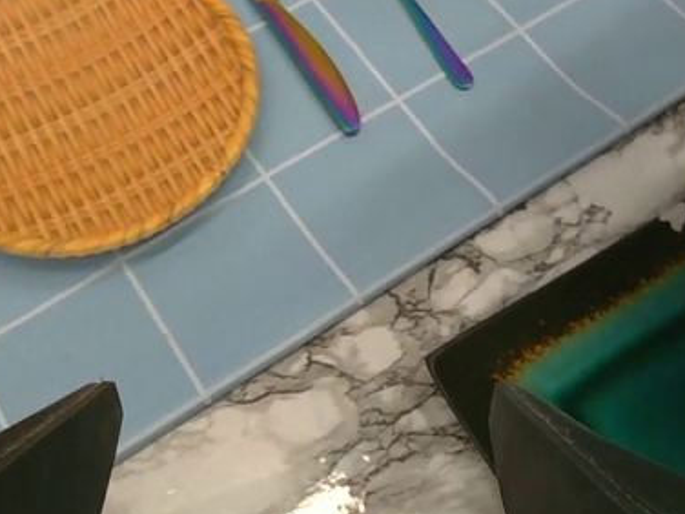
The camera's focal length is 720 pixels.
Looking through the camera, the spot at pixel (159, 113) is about 36.4 centimeters away.
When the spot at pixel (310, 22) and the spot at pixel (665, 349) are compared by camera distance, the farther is the spot at pixel (310, 22).
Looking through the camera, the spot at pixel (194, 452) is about 30.7 centimeters away.
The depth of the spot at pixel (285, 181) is 36.0 centimeters.
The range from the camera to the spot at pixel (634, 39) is 39.7 centimeters.
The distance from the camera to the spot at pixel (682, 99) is 38.3 centimeters.
